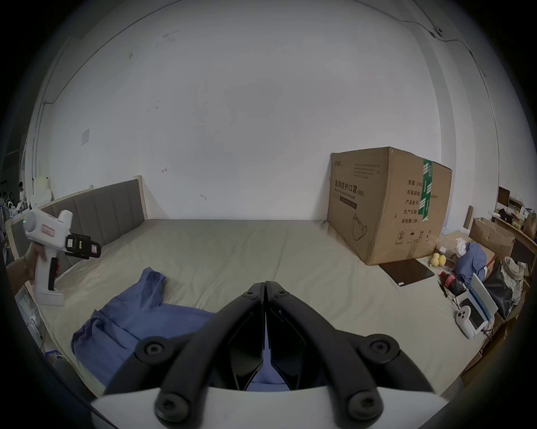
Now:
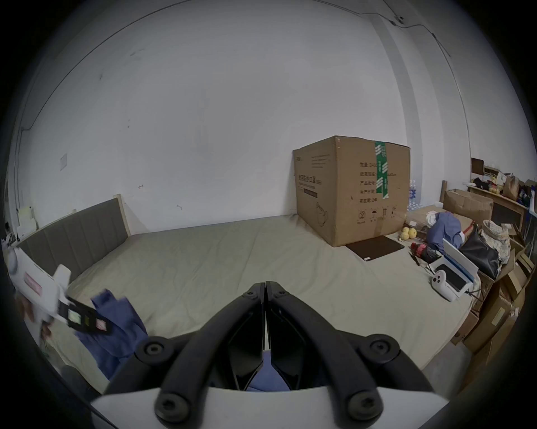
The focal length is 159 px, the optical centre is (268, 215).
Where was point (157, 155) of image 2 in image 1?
[186, 139]
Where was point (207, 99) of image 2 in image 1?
[246, 87]
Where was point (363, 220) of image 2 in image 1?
[401, 241]
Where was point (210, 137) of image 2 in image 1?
[245, 127]
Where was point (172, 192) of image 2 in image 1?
[198, 180]
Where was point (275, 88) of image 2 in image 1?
[319, 85]
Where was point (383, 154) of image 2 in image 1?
[429, 173]
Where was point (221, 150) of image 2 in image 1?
[256, 142]
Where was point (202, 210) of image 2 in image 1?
[227, 203]
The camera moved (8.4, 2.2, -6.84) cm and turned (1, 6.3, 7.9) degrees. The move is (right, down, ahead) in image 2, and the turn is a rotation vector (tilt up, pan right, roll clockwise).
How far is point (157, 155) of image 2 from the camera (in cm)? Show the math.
Same point in image 1: (186, 139)
Lens distortion: too large to triangulate
Depth by eye ≈ 97.3 cm
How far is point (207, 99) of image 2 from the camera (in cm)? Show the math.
Same point in image 1: (246, 87)
Lens distortion: too large to triangulate
Depth by eye ≈ 90.5 cm
